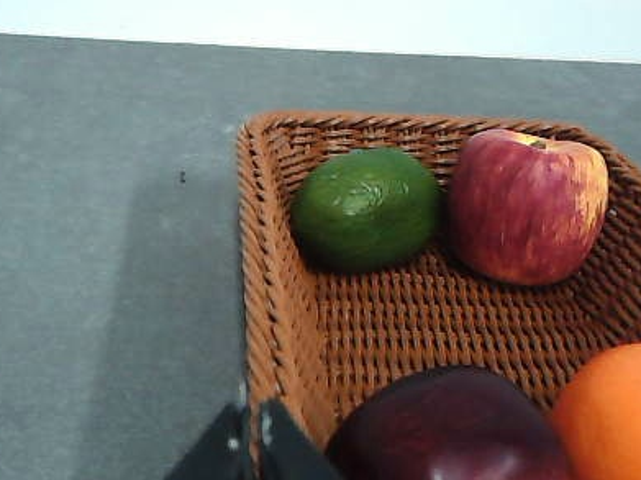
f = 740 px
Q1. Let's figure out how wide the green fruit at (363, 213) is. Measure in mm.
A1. I'd put it at 73 mm.

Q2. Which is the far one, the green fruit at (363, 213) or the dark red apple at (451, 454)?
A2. It's the green fruit.

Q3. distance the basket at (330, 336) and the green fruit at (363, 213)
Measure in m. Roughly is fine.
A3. Around 0.06 m, point to point.

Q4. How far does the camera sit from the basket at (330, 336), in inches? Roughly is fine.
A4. About 13 in from the camera.

